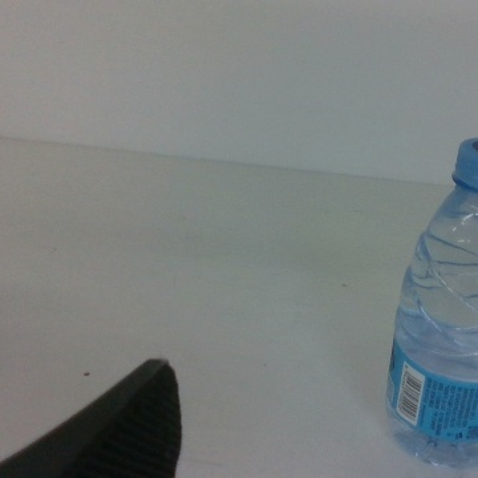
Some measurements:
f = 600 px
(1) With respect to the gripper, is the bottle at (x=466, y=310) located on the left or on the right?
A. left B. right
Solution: B
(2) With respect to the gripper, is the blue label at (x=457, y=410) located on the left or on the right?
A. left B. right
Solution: B
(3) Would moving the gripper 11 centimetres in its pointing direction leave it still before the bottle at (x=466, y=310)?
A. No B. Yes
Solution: B
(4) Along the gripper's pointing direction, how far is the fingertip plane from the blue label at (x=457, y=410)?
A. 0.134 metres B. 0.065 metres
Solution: A
